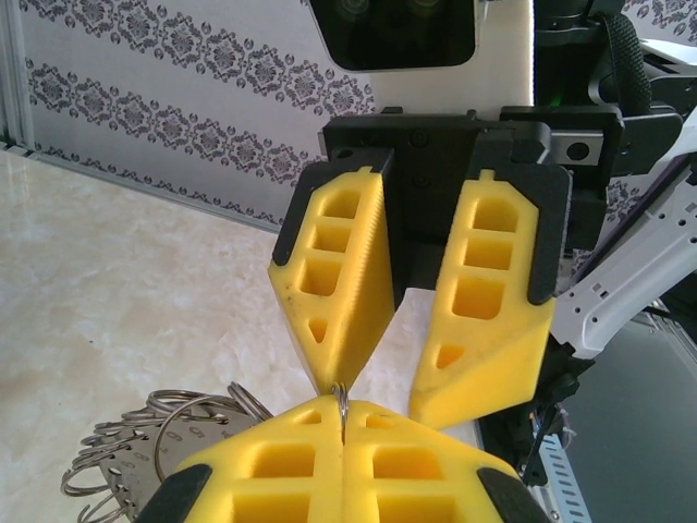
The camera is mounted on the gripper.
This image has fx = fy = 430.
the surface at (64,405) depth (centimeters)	38.3
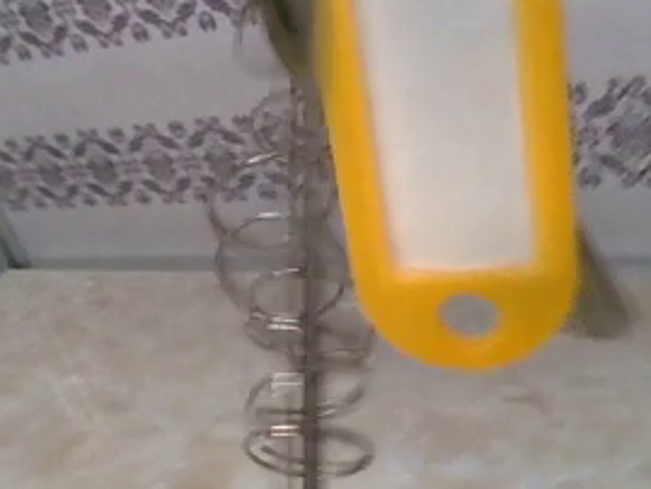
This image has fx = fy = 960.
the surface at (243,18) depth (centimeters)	63.9
